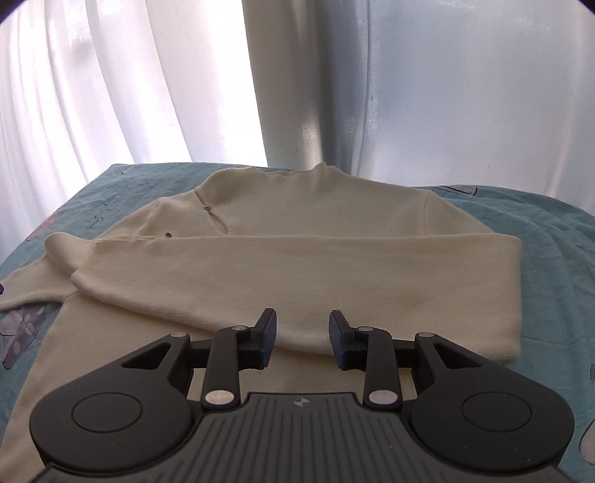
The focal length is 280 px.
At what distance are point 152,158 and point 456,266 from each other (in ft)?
2.056

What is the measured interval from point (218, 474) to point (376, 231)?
23.5 centimetres

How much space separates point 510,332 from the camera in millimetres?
132

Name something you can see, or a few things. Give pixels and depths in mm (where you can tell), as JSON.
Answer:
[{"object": "cream sweater", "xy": [320, 208], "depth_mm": 289}, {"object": "teal bedsheet", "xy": [557, 238]}]

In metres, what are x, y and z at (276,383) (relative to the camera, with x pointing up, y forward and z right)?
(-0.080, 0.155, -0.016)

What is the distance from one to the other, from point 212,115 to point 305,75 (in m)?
0.184

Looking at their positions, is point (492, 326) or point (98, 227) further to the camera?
point (98, 227)

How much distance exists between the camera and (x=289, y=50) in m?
0.304

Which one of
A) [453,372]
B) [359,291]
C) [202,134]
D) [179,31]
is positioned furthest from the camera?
[202,134]

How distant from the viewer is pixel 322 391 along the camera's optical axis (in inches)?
5.81

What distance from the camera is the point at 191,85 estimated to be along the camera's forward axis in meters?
0.388

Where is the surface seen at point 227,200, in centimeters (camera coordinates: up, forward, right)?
(6.2, 32.6, -9.3)

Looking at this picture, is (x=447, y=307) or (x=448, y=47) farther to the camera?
(x=448, y=47)

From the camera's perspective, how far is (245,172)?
1.143 feet

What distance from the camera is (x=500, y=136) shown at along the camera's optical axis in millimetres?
302

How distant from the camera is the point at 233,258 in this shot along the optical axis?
22.6cm

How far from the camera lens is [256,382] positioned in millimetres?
156

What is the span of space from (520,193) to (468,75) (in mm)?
183
